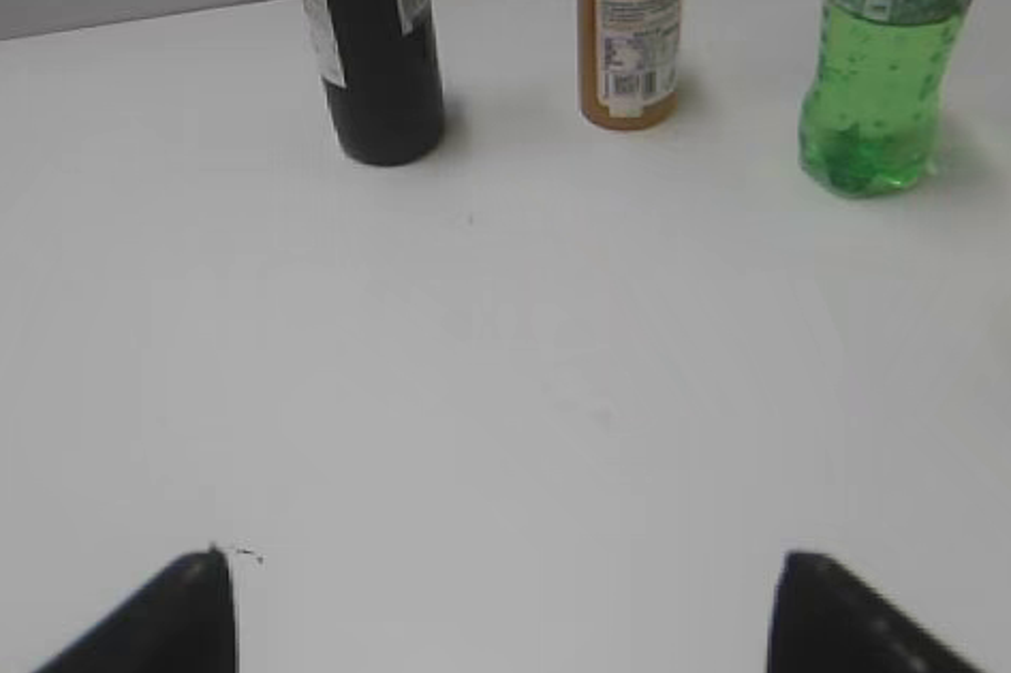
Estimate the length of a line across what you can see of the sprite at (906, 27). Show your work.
True size ≈ 5.2 cm
Edges: (822, 4), (954, 40)
Size in pixels = √((954 − 822)² + (40 − 4)²) = 137 px
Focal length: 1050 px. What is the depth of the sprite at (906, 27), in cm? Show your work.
Distance = focal length × true size ÷ size in pixels = 1050 × 5.2 ÷ 137 = 39.9 cm
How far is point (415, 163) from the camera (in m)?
0.557
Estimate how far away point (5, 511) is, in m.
0.428
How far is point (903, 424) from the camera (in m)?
0.418
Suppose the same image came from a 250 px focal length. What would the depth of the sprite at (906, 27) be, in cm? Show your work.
Distance = focal length × true size ÷ size in pixels = 250 × 5.2 ÷ 137 = 9.5 cm
